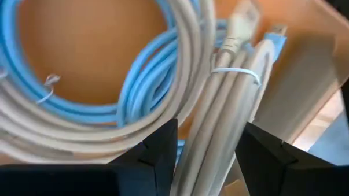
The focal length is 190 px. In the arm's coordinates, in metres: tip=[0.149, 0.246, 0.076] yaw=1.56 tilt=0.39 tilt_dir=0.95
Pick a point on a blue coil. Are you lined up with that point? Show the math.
Blue coil: at (144, 98)
Where the gripper would land: (203, 125)
Error right in the image ≈ -0.028 m
Error up in the image ≈ -0.005 m, ignoring height (the point only appears above the landing spot because of the viewpoint)
Image right, in the arm's axes = (cos(yaw), sin(yaw)) = (cos(1.56), sin(1.56)) = (0.011, 1.000)
Image up, in the arm's axes = (-sin(yaw), cos(yaw)) = (-1.000, 0.011)
Move = error right · image right + error up · image up = -0.028 · (0.011, 1.000) + (-0.005) · (-1.000, 0.011) = (0.005, -0.028) m
Goal = tip + move = (0.149, 0.246) + (0.005, -0.028) = (0.154, 0.218) m
Length of the move = √(0.005² + (-0.028)²) = 0.028 m
Lined up (within 0.02 m)? 0.028 ≥ 0.02, so no
